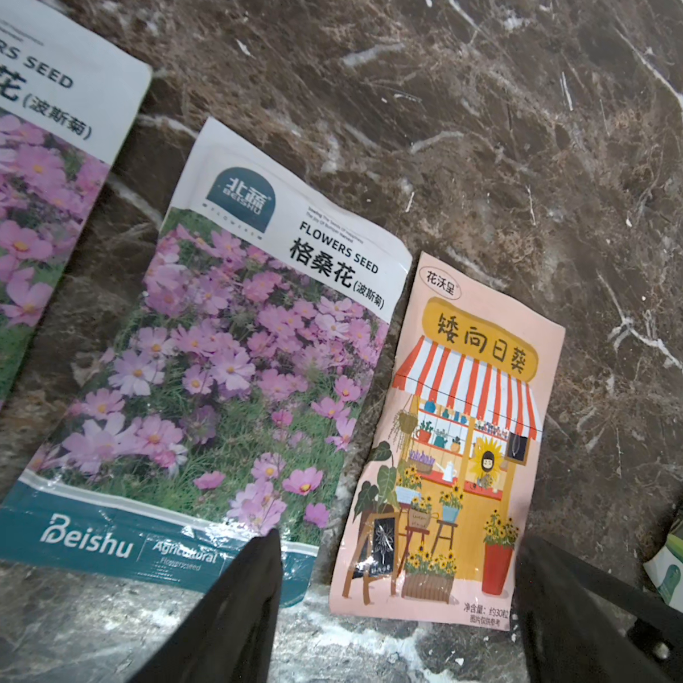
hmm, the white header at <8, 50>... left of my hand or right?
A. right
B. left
B. left

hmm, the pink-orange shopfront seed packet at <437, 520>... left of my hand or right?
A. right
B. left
A. right

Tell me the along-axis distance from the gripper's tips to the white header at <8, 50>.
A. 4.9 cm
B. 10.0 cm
B. 10.0 cm

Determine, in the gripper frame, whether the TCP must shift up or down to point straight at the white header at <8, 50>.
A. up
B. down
A. up

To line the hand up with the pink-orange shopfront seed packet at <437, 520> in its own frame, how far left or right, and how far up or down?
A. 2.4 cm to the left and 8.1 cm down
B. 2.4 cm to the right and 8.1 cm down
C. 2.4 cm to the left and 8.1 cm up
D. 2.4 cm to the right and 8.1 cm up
B. 2.4 cm to the right and 8.1 cm down

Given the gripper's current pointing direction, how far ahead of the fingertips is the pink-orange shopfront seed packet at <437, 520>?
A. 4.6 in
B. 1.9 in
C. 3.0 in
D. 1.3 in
C. 3.0 in

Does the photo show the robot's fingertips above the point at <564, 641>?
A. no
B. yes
B. yes

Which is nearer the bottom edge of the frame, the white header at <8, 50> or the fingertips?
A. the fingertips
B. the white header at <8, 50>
A. the fingertips

